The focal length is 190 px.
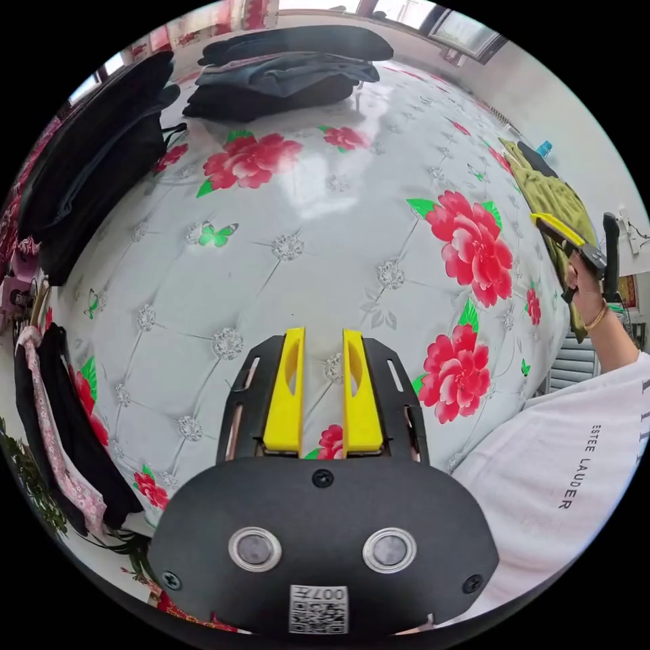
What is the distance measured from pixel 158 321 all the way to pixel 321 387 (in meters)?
0.214

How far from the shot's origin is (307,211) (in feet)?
0.679

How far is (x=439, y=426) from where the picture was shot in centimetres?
21.3

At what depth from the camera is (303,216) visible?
20.6 centimetres

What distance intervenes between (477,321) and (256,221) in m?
0.327

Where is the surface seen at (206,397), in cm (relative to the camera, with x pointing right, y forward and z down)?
(-13.7, 18.1, 7.6)

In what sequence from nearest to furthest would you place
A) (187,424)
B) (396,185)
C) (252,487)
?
(252,487) → (187,424) → (396,185)

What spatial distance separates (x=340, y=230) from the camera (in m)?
0.210

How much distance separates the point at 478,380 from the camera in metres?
0.224

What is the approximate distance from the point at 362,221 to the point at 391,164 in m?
0.143

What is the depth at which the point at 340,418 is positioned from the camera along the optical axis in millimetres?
199

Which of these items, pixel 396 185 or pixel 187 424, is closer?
pixel 187 424

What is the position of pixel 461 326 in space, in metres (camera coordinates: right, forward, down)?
(0.181, 0.223, -0.006)

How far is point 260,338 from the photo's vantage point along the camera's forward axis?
192 millimetres

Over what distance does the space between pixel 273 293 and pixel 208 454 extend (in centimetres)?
21.3

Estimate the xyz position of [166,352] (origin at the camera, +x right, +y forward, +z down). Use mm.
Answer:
(-192, 176, 26)

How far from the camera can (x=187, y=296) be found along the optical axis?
0.602ft

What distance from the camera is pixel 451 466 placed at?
214 millimetres

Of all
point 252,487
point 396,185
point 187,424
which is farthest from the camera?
point 396,185

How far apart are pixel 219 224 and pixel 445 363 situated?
0.339m

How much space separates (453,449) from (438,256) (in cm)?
28.2

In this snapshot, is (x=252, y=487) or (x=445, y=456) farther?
(x=445, y=456)

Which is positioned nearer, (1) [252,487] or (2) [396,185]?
(1) [252,487]
